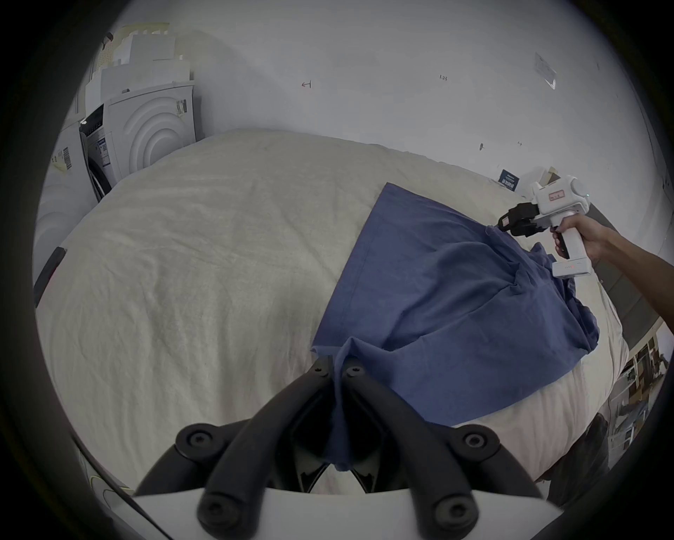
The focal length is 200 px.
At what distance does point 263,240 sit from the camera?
240 millimetres

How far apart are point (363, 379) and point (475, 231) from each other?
387mm

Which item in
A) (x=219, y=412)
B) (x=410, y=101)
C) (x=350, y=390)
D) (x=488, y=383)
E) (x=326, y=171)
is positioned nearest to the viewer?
(x=350, y=390)

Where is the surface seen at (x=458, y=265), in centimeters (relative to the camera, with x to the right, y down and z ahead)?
(17.2, -0.8, 25.0)

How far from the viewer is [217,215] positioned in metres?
0.262

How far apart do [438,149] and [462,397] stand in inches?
44.78

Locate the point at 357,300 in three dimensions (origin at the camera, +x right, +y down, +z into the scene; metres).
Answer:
(0.021, 0.029, 0.199)

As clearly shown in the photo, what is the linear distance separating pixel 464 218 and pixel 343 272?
311 millimetres

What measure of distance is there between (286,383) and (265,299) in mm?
84

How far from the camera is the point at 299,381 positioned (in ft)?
0.264

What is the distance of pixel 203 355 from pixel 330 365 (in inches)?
4.82

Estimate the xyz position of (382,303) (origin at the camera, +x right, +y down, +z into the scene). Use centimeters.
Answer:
(4.5, 3.3, 19.8)

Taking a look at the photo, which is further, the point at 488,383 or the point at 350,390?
the point at 488,383

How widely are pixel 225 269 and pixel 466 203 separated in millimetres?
577

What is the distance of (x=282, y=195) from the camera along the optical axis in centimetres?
31.8

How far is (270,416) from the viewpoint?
0.056 metres

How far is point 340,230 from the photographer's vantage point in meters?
0.274

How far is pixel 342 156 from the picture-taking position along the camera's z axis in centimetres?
52.9

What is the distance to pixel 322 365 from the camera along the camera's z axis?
0.097m

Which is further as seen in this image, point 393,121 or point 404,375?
point 393,121

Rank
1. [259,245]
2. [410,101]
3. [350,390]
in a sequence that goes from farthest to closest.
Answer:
[410,101], [259,245], [350,390]

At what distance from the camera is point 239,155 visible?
1.492 ft

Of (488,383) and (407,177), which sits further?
(407,177)
